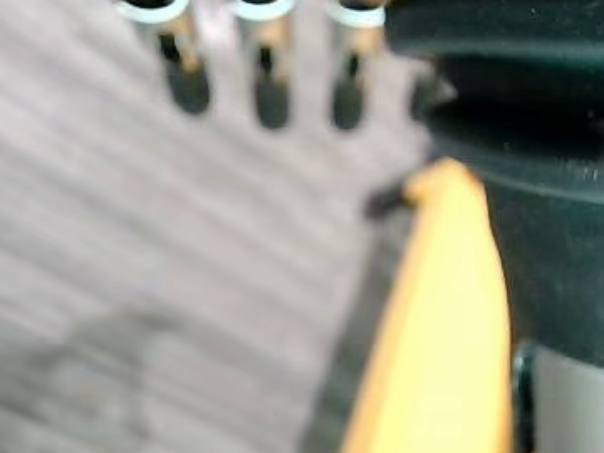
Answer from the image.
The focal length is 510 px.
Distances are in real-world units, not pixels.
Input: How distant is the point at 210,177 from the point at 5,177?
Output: Approx. 24.5 cm.
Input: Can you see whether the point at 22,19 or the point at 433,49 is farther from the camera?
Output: The point at 22,19.
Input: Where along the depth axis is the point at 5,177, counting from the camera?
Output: Approx. 55.0 cm.
